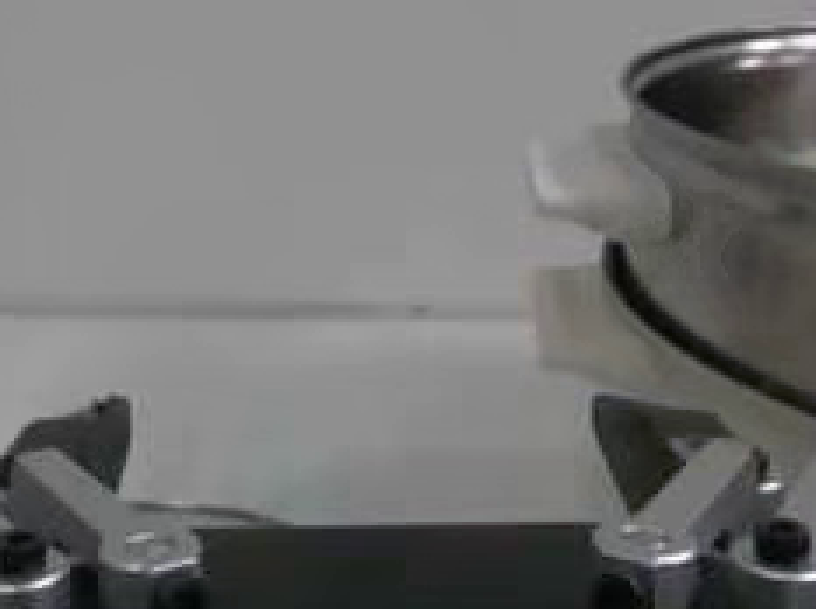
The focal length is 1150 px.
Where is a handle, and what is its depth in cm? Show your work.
Pixel: (593, 187)
Edges: (530, 185), (667, 185)
Apparent size = 667 - 530 = 137 px
Actual size: about 4.6 cm
Depth = focal length * actual size / apparent size = 1150 * 4.6 / 137 = 38.6 cm
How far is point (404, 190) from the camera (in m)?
0.744
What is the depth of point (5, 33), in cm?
72.9
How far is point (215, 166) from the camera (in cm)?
74.6
